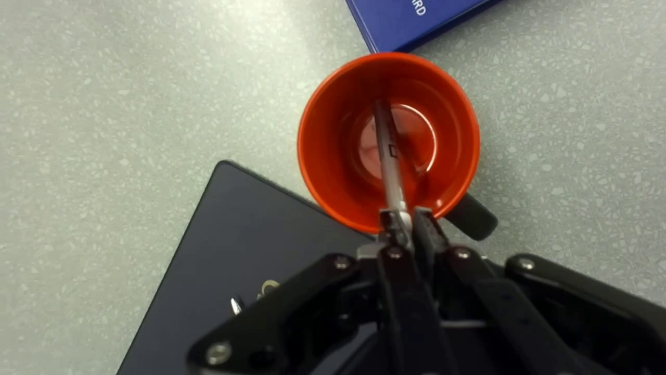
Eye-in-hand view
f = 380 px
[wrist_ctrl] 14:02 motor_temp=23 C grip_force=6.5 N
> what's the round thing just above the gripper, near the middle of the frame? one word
mug
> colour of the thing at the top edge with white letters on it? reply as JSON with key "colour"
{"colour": "blue"}
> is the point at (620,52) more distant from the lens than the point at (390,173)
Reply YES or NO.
YES.
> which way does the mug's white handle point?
handle's black, not white; points lower right
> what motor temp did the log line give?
23 C
